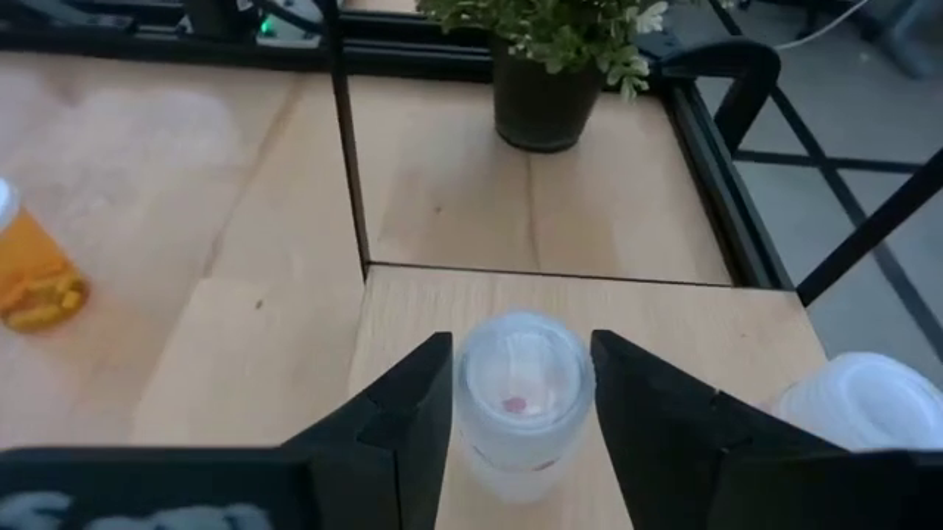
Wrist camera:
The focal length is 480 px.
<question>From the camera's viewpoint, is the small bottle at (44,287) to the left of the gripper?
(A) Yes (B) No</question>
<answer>(A) Yes</answer>
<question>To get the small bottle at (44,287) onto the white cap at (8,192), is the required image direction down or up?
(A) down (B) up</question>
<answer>(B) up</answer>
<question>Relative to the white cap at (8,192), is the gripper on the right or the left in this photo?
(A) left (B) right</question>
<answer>(B) right</answer>
